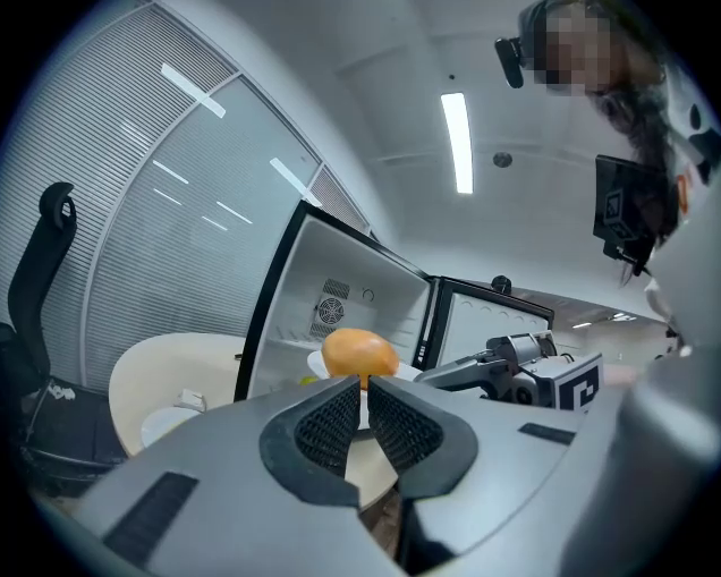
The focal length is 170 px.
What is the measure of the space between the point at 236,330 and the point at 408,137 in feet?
9.415

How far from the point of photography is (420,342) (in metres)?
0.425

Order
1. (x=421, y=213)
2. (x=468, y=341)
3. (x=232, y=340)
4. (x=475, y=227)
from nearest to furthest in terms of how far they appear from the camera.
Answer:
(x=468, y=341) < (x=232, y=340) < (x=475, y=227) < (x=421, y=213)

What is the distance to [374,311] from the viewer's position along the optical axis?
23.57 inches

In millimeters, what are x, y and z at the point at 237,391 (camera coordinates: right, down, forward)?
(-204, 170, 222)

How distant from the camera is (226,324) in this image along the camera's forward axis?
40.69 inches

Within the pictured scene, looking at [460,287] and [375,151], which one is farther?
[375,151]

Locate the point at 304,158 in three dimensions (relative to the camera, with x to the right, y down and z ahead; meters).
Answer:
(-0.501, -1.159, 1.267)

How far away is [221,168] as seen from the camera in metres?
0.777

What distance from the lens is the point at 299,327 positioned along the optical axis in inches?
18.70

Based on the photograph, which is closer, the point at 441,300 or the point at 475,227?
the point at 441,300

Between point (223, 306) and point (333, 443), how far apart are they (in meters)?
1.317

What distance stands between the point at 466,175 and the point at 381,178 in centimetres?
126.5

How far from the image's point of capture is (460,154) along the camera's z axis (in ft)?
4.213

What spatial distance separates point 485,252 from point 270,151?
9.999 feet

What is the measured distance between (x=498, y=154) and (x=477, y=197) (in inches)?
55.05

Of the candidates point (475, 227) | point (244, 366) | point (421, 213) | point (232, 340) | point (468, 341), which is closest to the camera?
point (244, 366)

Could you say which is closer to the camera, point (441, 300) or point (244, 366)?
point (244, 366)

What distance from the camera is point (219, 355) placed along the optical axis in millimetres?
529

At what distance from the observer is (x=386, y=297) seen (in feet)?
1.900

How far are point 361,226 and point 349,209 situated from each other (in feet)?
1.012

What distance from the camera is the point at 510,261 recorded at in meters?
2.133

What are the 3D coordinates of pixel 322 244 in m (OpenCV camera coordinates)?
(-0.086, -0.100, 0.376)
